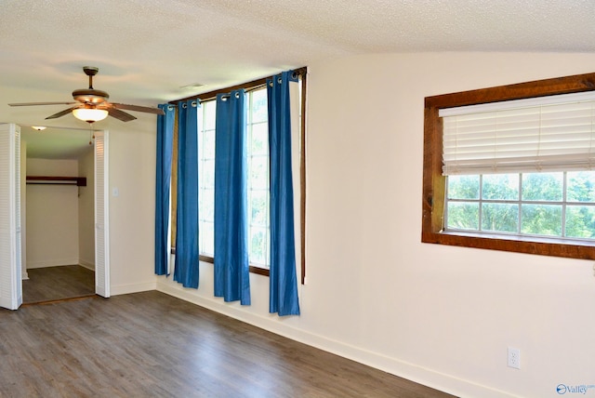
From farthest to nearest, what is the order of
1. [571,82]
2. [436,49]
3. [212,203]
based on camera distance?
[212,203] > [436,49] > [571,82]

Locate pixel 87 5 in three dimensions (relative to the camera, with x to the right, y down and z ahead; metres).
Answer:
(-1.23, -1.14, 2.65)

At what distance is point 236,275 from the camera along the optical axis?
4797 millimetres

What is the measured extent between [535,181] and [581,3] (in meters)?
1.33

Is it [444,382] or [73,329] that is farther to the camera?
[73,329]

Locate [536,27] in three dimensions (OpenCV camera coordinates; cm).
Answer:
(117, -84, 219)

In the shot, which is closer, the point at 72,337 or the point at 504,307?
the point at 504,307

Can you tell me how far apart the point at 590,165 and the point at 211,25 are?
2487mm

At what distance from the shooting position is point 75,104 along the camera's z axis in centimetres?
399

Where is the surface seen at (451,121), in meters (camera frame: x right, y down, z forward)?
(1.09, -0.55, 3.20)

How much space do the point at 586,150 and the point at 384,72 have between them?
1.51 m

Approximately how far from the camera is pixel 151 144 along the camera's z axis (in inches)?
247

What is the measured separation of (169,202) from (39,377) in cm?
284

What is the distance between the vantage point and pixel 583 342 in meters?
2.57

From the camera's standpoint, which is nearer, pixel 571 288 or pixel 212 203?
pixel 571 288

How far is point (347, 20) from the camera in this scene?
8.66ft

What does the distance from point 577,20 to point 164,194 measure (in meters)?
5.01

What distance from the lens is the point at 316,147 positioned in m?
4.05

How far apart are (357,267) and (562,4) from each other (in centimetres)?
239

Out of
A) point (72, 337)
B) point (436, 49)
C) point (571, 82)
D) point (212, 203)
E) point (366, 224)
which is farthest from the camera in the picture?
point (212, 203)

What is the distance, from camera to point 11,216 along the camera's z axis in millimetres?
5172

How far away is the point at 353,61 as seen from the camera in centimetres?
374

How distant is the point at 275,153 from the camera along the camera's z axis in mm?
4262
